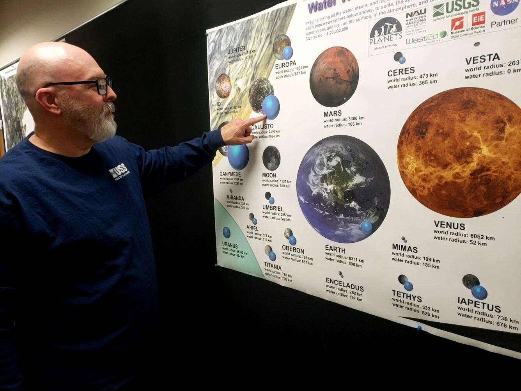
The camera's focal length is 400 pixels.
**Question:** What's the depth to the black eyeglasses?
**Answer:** I'd estimate 77.7 centimetres.

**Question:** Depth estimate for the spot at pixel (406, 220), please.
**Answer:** 64.1 centimetres.

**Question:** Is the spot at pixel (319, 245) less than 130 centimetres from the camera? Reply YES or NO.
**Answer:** YES.

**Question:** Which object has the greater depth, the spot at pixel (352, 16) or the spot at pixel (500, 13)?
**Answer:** The more distant is the spot at pixel (352, 16).

